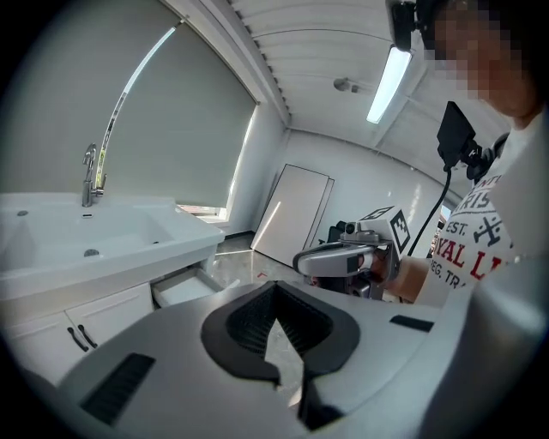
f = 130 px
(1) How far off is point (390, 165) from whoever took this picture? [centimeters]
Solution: 230.3 cm
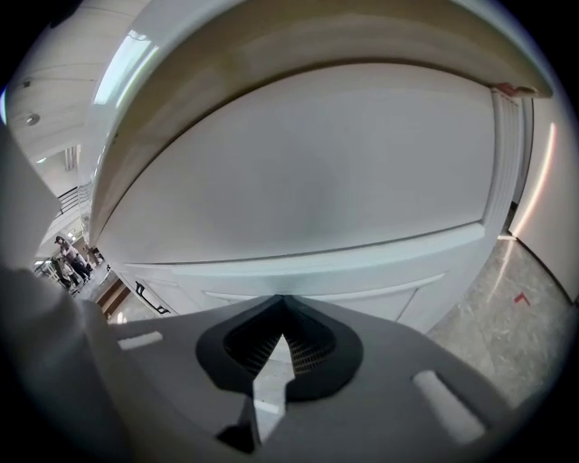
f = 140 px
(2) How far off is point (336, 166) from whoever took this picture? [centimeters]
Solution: 6.8 cm
